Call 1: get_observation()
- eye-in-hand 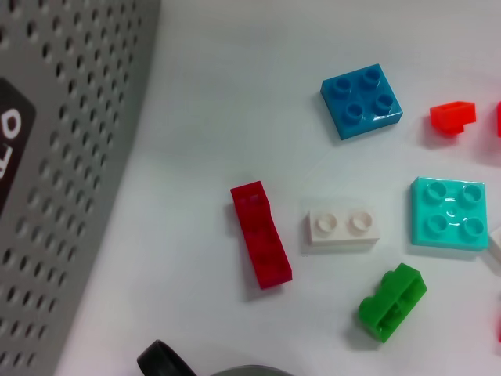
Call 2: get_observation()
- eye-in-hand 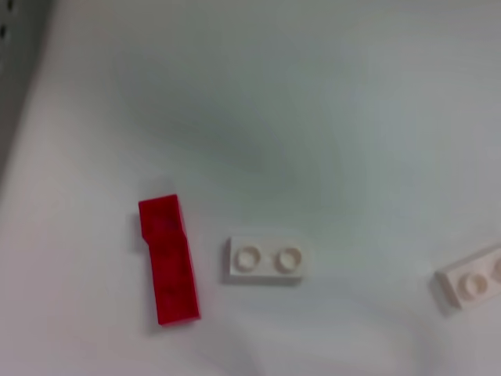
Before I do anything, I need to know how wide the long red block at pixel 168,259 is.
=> 1.6cm
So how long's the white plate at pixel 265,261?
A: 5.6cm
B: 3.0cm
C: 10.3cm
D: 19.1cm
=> B
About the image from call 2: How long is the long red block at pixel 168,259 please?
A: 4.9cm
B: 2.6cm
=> A
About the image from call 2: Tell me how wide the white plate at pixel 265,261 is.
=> 1.5cm
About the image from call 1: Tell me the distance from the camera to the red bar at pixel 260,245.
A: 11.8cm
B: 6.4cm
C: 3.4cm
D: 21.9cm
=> D
